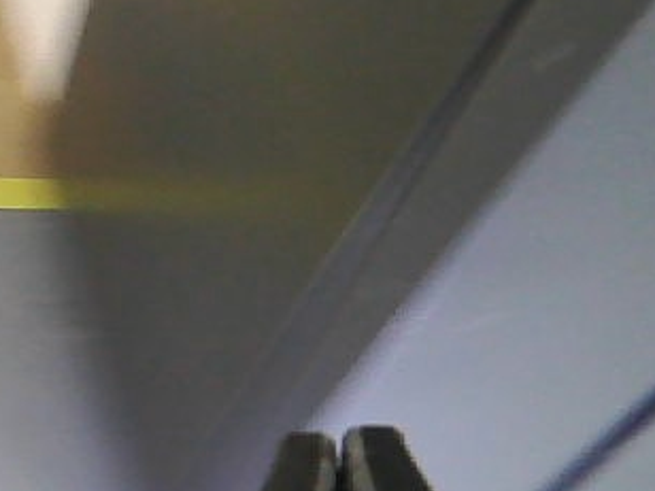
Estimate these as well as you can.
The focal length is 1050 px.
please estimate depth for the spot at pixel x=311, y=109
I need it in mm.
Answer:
834 millimetres
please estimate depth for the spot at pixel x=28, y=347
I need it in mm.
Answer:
1264 millimetres
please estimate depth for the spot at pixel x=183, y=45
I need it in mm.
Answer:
1032 millimetres
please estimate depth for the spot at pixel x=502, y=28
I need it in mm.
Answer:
644 millimetres
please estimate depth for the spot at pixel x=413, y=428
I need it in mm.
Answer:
885 millimetres
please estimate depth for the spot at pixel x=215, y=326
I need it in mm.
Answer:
985 millimetres
